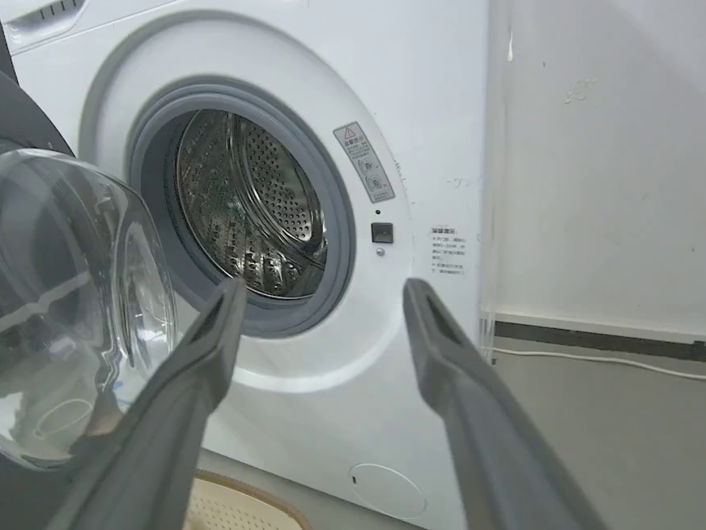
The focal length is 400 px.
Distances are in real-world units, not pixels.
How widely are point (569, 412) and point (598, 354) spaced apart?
205 mm

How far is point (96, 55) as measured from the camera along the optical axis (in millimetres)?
428

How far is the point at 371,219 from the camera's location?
1.358 feet

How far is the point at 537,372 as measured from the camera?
894mm

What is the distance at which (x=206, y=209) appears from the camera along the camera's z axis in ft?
2.086

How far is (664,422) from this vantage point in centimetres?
75.5

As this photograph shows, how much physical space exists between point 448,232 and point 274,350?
1.031ft

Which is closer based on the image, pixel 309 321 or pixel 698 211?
pixel 309 321

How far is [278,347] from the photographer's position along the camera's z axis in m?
0.555

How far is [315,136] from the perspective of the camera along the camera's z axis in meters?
0.397

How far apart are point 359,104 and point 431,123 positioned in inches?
2.89

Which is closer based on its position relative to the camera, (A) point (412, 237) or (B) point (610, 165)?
(A) point (412, 237)

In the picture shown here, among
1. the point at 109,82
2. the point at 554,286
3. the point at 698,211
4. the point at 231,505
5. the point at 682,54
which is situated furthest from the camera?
the point at 554,286

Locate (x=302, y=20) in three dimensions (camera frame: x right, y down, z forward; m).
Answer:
(-0.043, -0.205, 0.331)

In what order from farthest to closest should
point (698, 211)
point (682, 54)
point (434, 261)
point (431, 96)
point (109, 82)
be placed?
point (698, 211)
point (682, 54)
point (109, 82)
point (434, 261)
point (431, 96)

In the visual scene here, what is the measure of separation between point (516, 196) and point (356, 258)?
0.556 metres

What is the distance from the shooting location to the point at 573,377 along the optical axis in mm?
874

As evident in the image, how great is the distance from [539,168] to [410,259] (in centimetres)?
54.7

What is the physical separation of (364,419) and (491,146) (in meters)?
0.370

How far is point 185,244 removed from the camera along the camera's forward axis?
0.601 metres

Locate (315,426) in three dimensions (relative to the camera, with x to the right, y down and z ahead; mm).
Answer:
(-55, 236, 578)

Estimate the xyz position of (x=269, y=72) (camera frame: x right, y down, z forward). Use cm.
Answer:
(-8.2, -18.7, 38.1)
